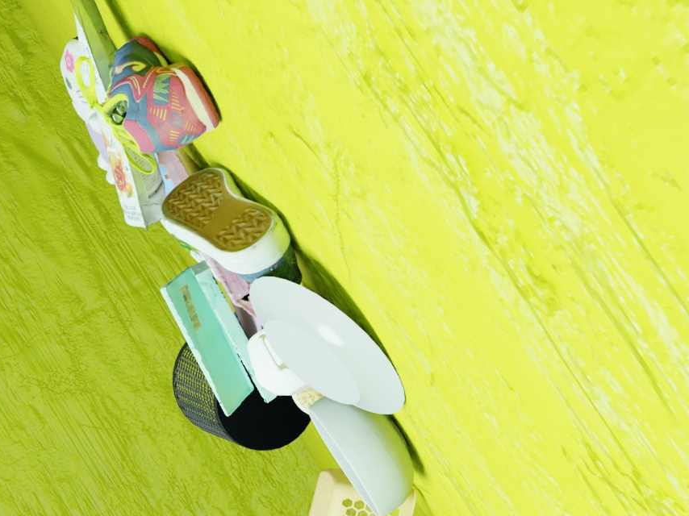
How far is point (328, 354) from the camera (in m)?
0.652
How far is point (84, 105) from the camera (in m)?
1.032
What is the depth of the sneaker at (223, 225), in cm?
74.4
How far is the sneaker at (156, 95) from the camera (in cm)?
71.1
